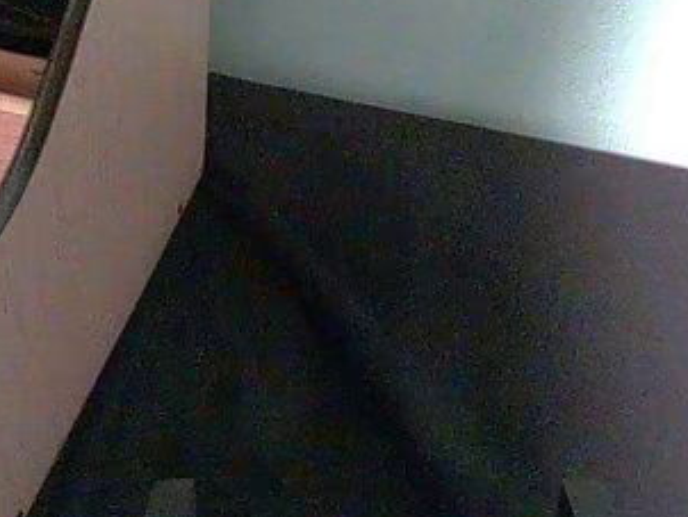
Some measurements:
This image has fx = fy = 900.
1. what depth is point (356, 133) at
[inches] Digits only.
15.5
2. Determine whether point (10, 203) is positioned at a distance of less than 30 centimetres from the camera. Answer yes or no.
yes
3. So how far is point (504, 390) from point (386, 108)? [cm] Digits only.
16.4
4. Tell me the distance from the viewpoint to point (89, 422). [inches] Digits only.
10.6
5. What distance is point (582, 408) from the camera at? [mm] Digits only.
298
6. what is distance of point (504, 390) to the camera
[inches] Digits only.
11.8
